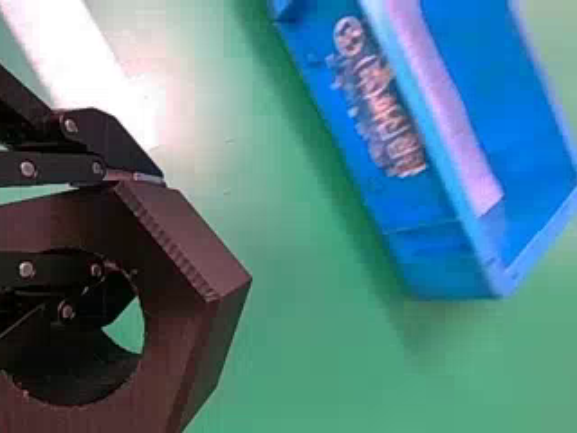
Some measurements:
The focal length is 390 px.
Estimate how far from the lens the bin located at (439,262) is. It's about 33.3 cm away.
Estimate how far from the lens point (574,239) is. It's about 57.0 cm away.
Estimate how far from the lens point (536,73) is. It's about 39.7 cm away.
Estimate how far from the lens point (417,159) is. It's about 30.7 cm away.
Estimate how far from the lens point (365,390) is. It's about 34.7 cm away.
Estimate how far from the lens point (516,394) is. It's about 44.5 cm away.
